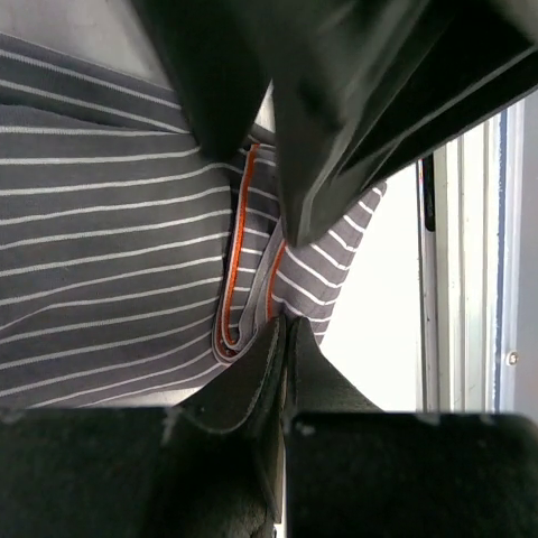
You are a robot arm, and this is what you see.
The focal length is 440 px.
Determine whether the striped cloth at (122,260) is positioned to the right of the gripper in the frame. Write 1 for yes and 0 for no.
0

